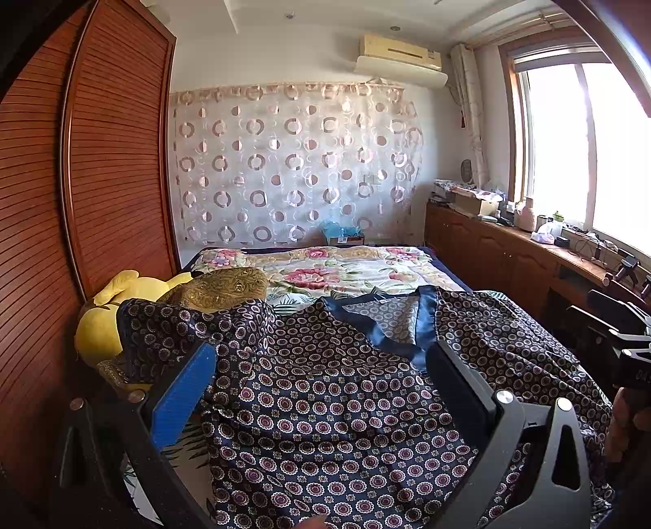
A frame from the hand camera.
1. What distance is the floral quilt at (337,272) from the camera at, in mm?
1269
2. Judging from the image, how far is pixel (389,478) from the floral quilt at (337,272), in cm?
111.8
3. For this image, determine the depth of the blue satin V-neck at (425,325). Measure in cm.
38.7
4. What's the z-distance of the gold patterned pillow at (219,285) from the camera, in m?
0.398
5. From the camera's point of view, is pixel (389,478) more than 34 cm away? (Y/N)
N
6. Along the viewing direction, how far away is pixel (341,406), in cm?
24.7
